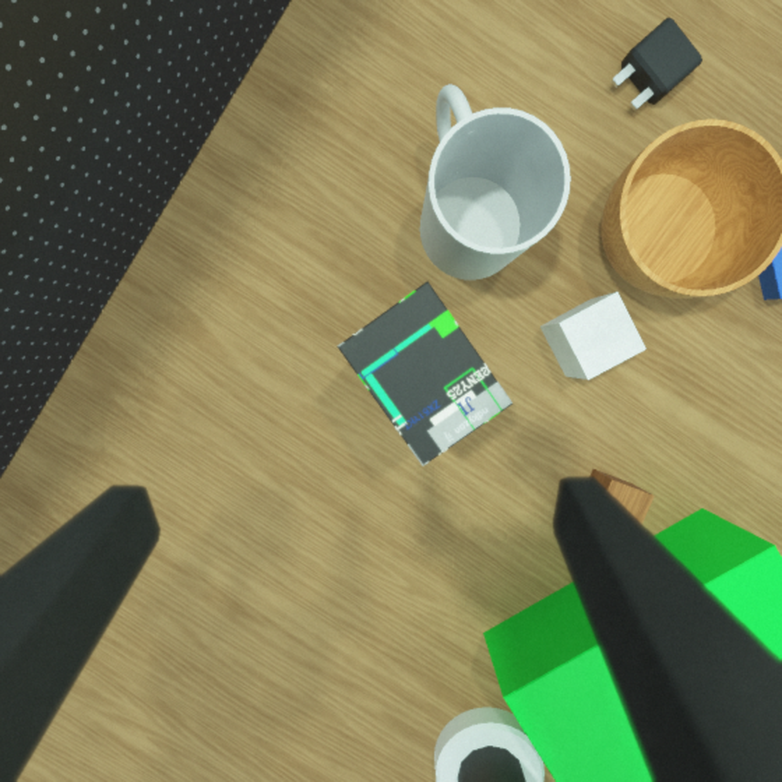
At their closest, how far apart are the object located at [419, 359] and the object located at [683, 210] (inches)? 5.2
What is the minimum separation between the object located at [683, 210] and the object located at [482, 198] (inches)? 1.9
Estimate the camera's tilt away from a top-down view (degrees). 5
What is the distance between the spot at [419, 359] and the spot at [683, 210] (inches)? 11.1
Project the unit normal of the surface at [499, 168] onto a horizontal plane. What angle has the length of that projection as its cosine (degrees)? 0
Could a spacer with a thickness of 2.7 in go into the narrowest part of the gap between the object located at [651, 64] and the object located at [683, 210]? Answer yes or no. No.
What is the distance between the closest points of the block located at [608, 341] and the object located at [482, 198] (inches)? 2.2
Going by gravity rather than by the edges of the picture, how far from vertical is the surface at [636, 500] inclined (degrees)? 90
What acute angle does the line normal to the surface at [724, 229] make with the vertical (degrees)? 63
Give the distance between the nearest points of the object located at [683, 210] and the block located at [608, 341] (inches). 0.6
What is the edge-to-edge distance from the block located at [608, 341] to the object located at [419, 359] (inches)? 2.9
